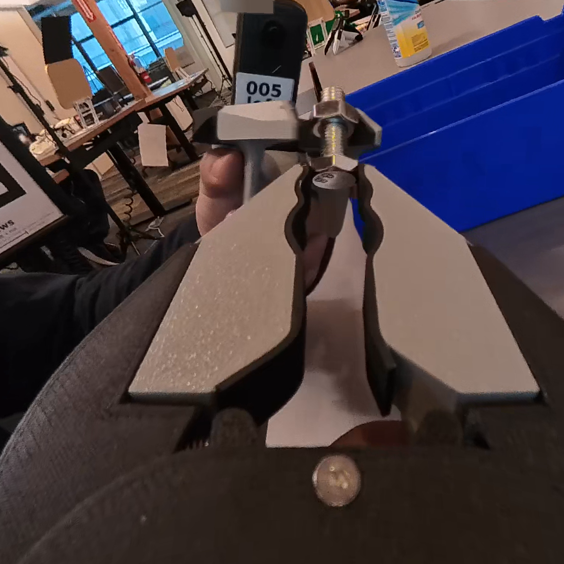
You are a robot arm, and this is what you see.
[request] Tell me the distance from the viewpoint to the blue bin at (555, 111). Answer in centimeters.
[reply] 24 cm
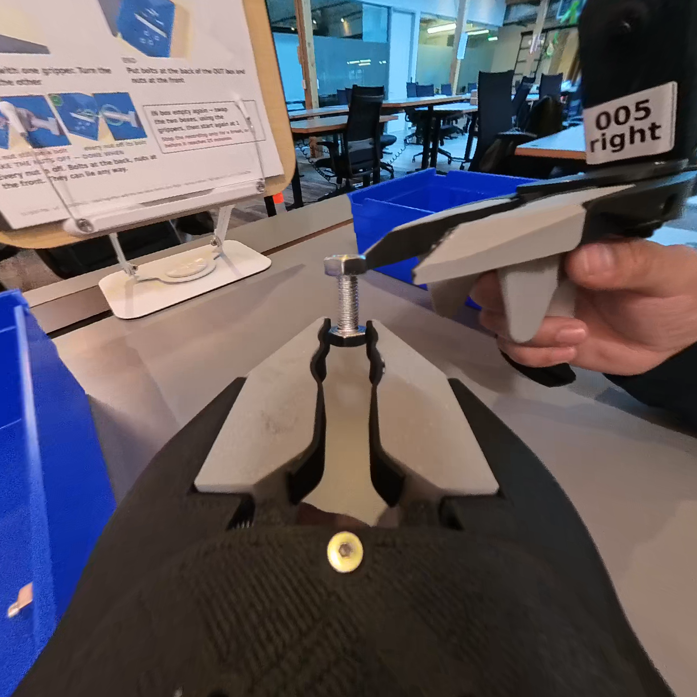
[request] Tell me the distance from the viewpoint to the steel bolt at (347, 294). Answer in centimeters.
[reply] 13 cm
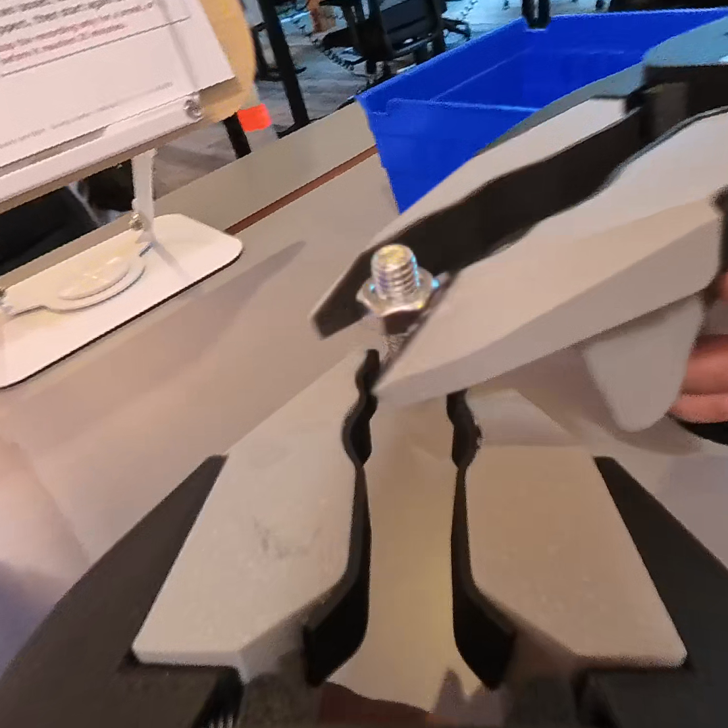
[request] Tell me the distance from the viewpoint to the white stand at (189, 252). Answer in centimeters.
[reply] 50 cm
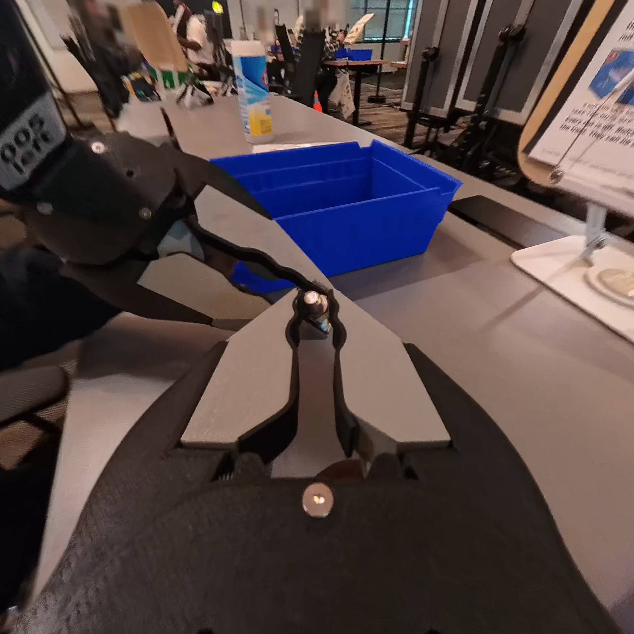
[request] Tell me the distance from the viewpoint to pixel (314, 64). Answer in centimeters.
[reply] 180 cm
